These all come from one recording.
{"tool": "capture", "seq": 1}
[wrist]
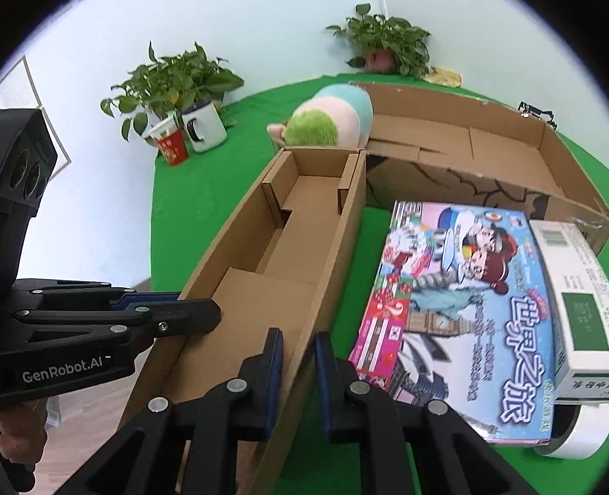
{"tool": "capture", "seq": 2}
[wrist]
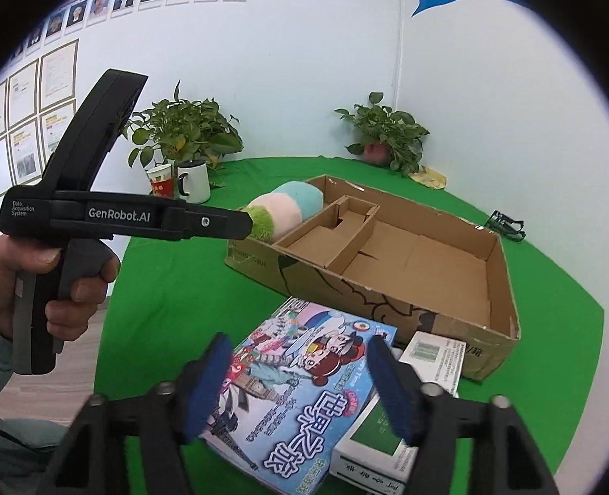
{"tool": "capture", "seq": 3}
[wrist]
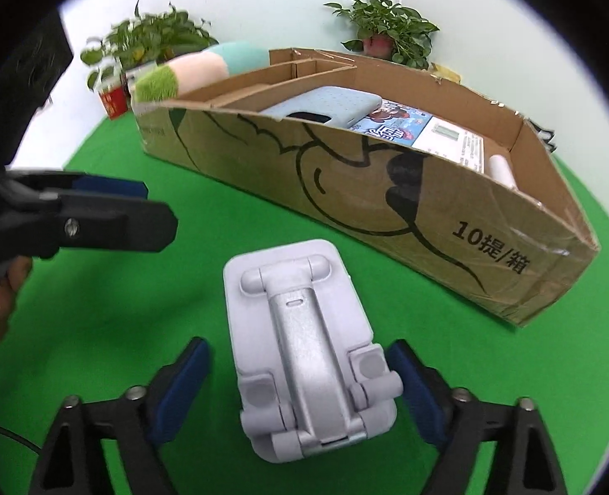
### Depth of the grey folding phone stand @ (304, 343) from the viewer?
9.0 cm

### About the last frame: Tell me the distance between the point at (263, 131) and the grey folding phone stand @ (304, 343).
10.9 cm

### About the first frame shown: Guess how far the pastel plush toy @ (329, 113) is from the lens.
26.0 cm

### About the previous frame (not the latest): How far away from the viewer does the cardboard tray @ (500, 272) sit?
32.8 cm

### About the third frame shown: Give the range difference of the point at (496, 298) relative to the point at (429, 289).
-2.7 cm

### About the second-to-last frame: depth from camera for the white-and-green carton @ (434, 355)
19.9 cm

